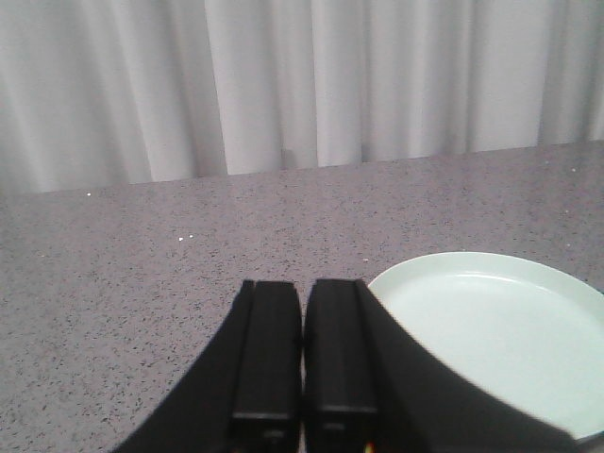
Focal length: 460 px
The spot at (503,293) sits 37.7 centimetres from the camera.
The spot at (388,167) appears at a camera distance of 65.9 centimetres.
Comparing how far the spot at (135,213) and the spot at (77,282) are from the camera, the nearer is the spot at (77,282).
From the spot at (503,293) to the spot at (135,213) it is 43.6 centimetres.
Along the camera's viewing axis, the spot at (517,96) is 65.5 centimetres out.
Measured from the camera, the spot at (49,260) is 50.2 centimetres away.
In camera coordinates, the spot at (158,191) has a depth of 65.3 centimetres.
